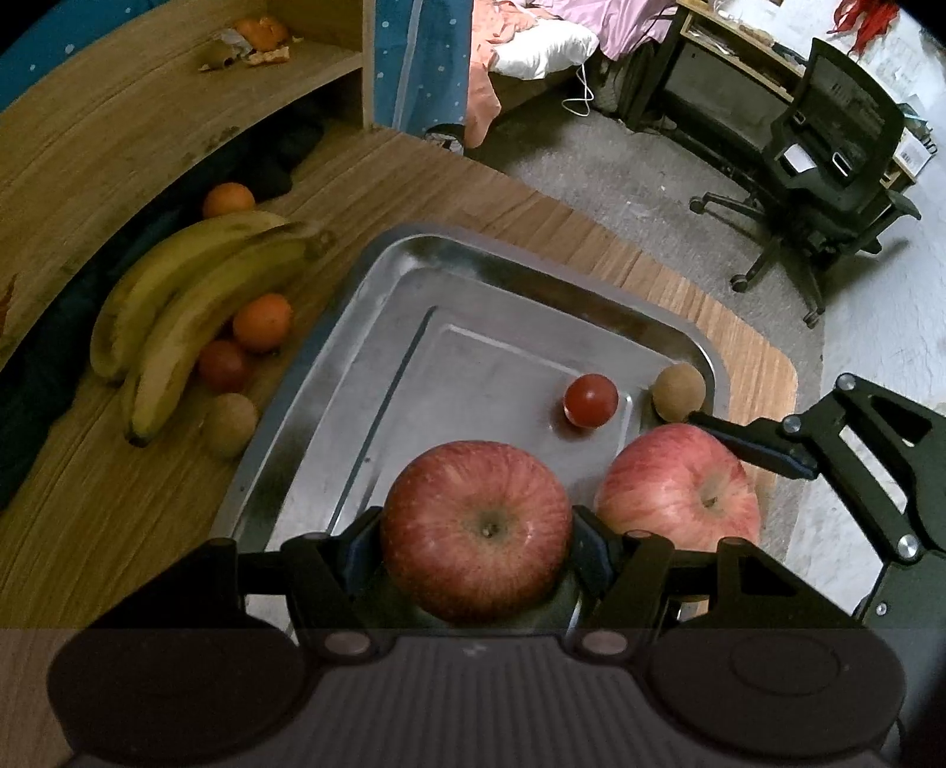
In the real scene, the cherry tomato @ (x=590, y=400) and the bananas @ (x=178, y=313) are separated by 19.4 centimeters, point to point.
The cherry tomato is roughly 2.4 centimeters across.
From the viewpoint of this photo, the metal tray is 19.1 centimeters away.
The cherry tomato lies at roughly 19.0 centimeters from the camera.
